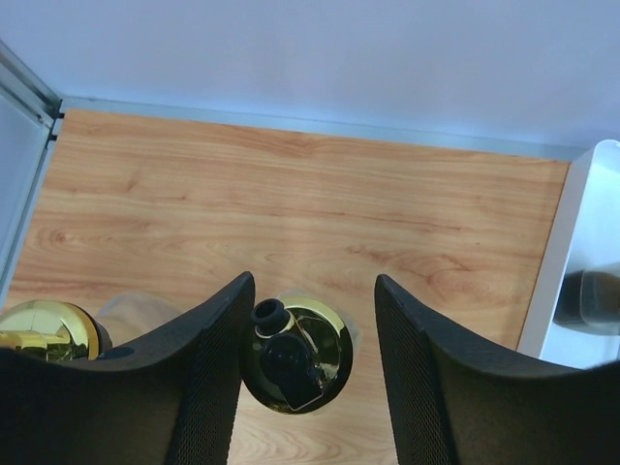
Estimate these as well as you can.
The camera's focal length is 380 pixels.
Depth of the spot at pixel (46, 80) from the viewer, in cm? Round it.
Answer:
43 cm
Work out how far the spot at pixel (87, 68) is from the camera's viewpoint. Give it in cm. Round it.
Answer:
40 cm
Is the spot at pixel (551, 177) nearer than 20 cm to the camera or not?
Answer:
Nope
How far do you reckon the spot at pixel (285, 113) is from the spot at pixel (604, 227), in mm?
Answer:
376 mm
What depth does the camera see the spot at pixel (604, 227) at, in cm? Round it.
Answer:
40 cm
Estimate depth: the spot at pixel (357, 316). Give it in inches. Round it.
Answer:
15 in
